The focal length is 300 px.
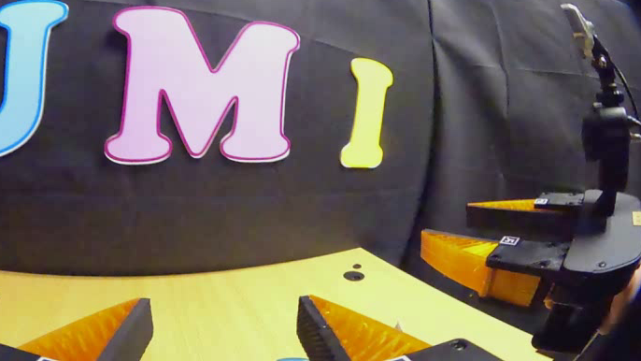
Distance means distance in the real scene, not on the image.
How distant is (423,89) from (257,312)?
0.867m

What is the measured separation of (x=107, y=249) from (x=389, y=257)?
838 mm

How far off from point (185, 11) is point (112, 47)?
0.505ft

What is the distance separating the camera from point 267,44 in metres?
0.537

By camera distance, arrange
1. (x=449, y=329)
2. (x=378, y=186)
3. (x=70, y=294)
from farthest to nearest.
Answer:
(x=378, y=186) > (x=449, y=329) > (x=70, y=294)

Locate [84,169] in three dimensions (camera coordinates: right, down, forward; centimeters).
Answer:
(-39.1, -1.7, 39.7)

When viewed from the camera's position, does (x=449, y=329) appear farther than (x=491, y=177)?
No

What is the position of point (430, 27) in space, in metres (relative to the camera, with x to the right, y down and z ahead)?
(0.448, -0.600, 0.922)

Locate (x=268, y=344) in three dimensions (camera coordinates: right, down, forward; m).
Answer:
(-0.067, 0.325, 0.453)

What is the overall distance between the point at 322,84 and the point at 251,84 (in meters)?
0.189

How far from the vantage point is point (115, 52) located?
36.9 cm

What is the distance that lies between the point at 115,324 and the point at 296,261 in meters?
0.702

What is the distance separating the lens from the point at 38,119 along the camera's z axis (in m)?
0.315

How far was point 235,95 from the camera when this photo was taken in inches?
20.52

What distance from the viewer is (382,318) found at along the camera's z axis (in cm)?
57.8

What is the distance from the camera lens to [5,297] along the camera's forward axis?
0.293 meters

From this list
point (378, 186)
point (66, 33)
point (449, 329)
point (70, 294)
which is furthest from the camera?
point (378, 186)

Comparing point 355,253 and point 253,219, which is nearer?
point 253,219

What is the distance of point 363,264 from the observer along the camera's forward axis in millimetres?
825

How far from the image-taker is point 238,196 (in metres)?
0.599

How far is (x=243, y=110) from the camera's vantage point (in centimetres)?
54.0

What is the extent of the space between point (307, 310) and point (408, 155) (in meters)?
0.840

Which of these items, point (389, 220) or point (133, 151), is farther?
point (389, 220)
